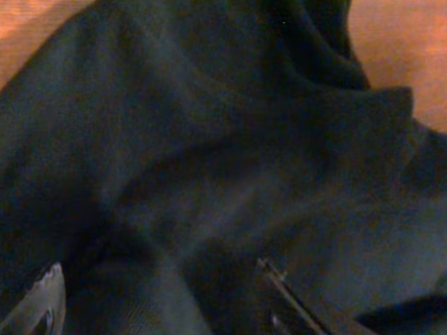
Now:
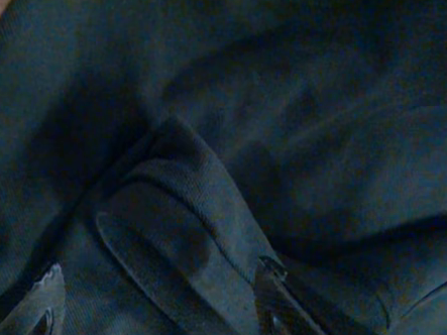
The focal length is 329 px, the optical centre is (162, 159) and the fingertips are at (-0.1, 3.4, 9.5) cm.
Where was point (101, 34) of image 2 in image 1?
[64, 141]
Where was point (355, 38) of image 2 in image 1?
[300, 147]
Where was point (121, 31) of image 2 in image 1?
[83, 138]
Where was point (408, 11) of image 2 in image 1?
[344, 125]
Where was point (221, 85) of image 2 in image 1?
[174, 188]
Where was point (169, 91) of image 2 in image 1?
[126, 194]
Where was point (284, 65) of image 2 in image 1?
[233, 169]
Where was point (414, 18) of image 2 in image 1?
[349, 131]
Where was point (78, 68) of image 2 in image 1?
[39, 175]
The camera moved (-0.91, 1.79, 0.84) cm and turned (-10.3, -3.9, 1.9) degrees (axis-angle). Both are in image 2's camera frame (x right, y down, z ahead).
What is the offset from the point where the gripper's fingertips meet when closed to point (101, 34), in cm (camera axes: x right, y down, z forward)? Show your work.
In image 1: (64, 141)
Lens distortion: small
Without the rotation = (64, 141) rotated by (10.3, 3.9, -1.9) degrees = (84, 84)
Disparity in y = 84 − 34 = 50 px
Pixels from centre = 84 − 159 = -75 px
Depth = (focal length × move down − pixels from centre × move ahead) ÷ disparity = (329 × 1.79 − (-75) × 0.84) ÷ 50 = (588.91 − (-63)) ÷ 50 = 651.91 ÷ 50 = 13.0 cm
Right of the camera = (x − centre x) × depth ÷ focal length = (101 − 162) × 13.0 ÷ 329 = -2.4 cm
Down from the camera = (y − centre y) × depth ÷ focal length = (34 − 159) × 13.0 ÷ 329 = -4.9 cm
From the fingertips = (right, down, depth) − fingertips = (-2.4, -4.9, 13.0) − (-0.1, 3.4, 9.5) = (-2.3, -8.3, 3.5) cm
Between the fingers? no
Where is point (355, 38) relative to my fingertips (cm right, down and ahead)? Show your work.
In image 1: (300, 147)
Lens distortion: small
Without the rotation = (300, 147) rotated by (10.3, 3.9, -1.9) degrees = (330, 80)
Disparity in y = 80 − 38 = 42 px
Pixels from centre = 80 − 159 = -79 px
Depth = (focal length × move down − pixels from centre × move ahead) ÷ disparity = (329 × 1.79 − (-79) × 0.84) ÷ 42 = (588.91 − (-66.36)) ÷ 42 = 655.27 ÷ 42 = 15.6 cm
Right of the camera ≈ 9.3 cm
Down from the camera ≈ -5.8 cm
From the fingertips = (right, down, depth) − fingertips = (9.3, -5.8, 15.6) − (-0.1, 3.4, 9.5) = (9.4, -9.2, 6.1) cm
Between the fingers? no
